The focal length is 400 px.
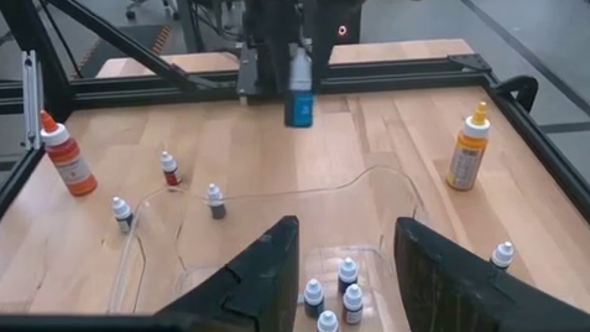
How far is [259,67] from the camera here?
698mm

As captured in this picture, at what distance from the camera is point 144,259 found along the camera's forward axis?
451 millimetres

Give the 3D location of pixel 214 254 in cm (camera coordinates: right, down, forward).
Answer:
(-9.0, 10.0, 45.2)

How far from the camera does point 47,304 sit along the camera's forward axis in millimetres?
411

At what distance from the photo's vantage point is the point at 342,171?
1.811 feet

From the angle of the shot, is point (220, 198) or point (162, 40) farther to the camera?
point (162, 40)

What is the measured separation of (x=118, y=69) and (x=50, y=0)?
0.221 metres

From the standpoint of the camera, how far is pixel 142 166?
0.577m

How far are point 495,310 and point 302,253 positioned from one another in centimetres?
39.7

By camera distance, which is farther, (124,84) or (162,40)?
(162,40)

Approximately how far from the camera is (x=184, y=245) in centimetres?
46.4

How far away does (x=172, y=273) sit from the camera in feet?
1.423

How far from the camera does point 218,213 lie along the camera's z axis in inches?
19.54

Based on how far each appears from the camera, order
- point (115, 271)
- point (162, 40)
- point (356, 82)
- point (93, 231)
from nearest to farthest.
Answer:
point (115, 271) < point (93, 231) < point (356, 82) < point (162, 40)

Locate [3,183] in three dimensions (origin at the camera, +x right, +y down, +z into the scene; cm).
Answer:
(-39.5, 2.5, 55.2)

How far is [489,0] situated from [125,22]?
10.331 ft

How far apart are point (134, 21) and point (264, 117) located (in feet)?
9.191

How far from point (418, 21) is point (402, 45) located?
9.160 feet

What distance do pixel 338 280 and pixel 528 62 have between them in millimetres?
2928

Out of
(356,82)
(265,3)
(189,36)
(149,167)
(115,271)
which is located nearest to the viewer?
(265,3)

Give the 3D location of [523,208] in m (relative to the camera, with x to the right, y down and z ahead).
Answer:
(0.281, 0.052, 0.479)

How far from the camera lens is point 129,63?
2.688ft

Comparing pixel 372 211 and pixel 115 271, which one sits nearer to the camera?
pixel 115 271
